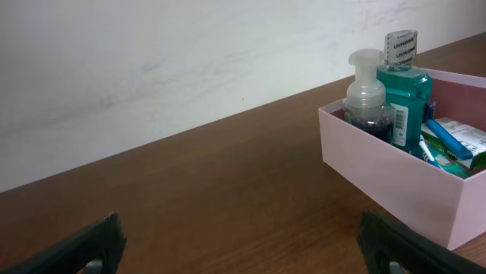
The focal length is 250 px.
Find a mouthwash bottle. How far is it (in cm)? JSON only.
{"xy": [405, 80], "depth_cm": 27.8}
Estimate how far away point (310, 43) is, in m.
0.613
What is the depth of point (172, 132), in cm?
61.9
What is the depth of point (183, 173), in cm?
46.3
